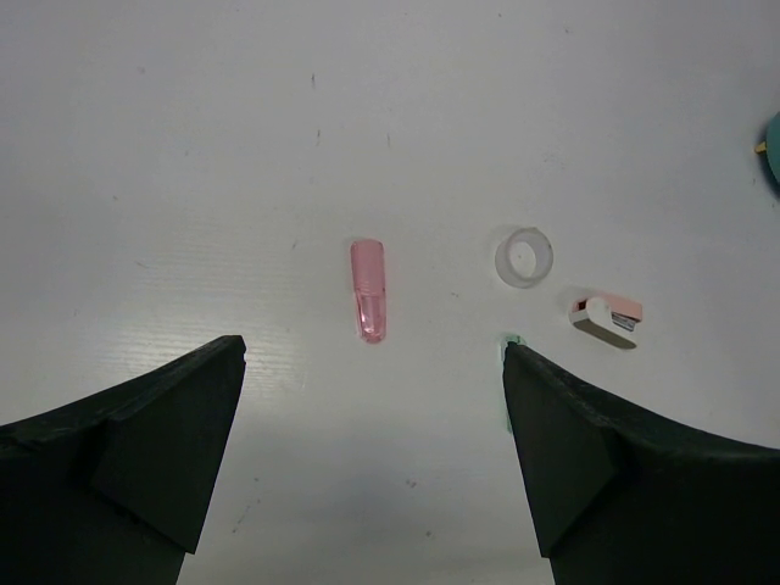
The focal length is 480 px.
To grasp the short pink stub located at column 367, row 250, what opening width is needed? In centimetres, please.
2.4
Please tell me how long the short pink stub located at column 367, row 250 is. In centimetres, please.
8.5
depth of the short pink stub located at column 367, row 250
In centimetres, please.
39.6
